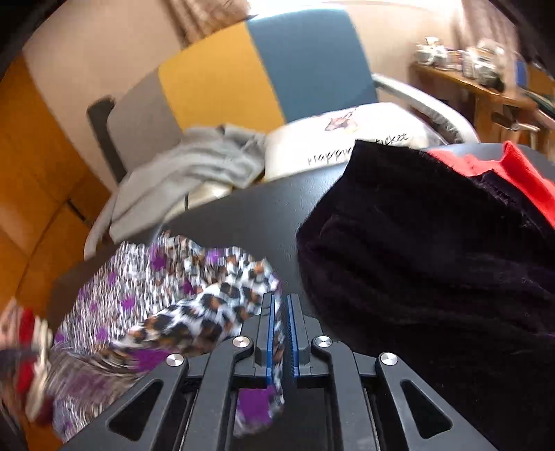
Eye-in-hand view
**Question:** Estimate how far pixel 359,237 lies from pixel 326,120 in the physical scene. (Unit: cm)
**Answer:** around 50.3 centimeters

**Question:** how far is it pixel 295,283 to pixel 282,263
(Unit: cm)
**Answer:** around 2.8 centimeters

**Question:** Find the distance between pixel 326,120 and the camera. (Unit: cm)
**Answer:** around 52.6 centimeters

**Question:** Roughly how much farther back than pixel 307,252 is pixel 162,96, in cm?
**Answer:** around 41.6 centimeters

**Question:** What's the camera's distance to pixel 359,237, in cm?
**Answer:** around 16.0 centimeters

**Question:** How far away from the viewer does pixel 282,263 sit, in cm?
**Answer:** around 21.2 centimeters

